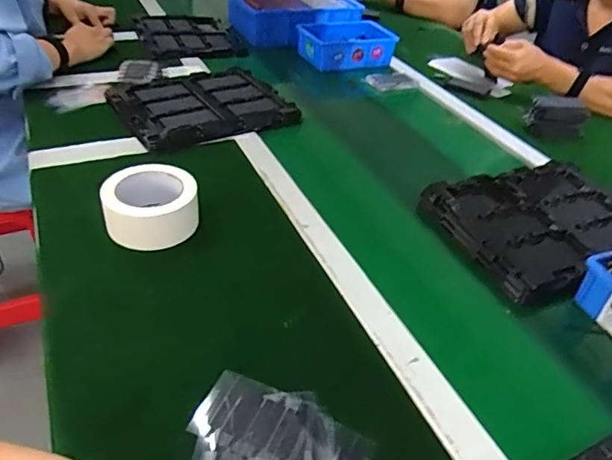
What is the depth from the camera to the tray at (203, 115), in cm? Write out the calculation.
Opposite edges: (106, 92), (300, 121)
True size across the view ~ 34.6 cm
Size in pixels = sqrt((300 - 106)**2 + (121 - 92)**2) = 196 px
Focal length ~ 510 px
Depth = focal length * true size / size in pixels = 510 * 34.6 / 196 = 90.0 cm
